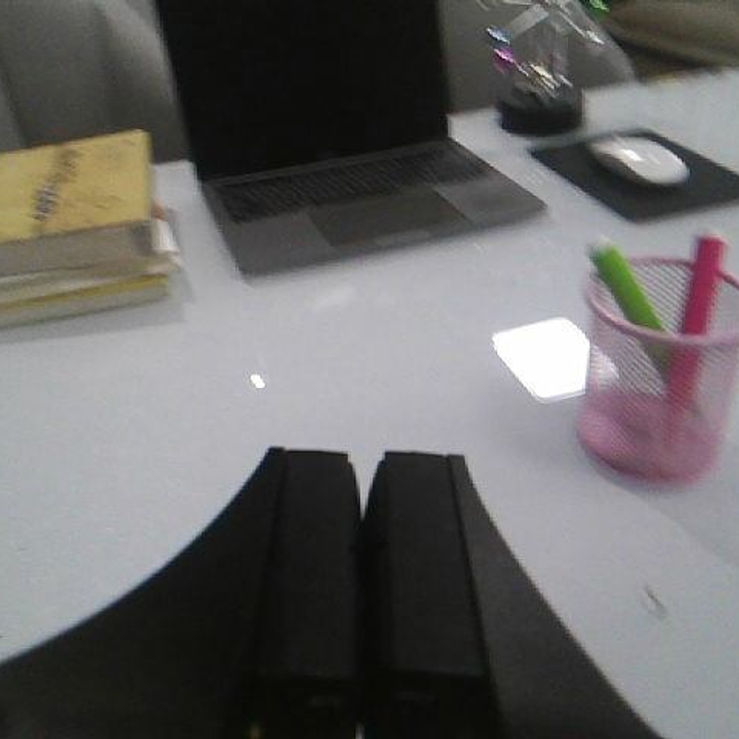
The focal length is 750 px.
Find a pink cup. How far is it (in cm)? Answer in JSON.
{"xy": [661, 385], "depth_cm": 39.5}
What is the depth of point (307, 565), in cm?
8.8
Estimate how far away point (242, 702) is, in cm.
6.9
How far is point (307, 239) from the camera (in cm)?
68.6
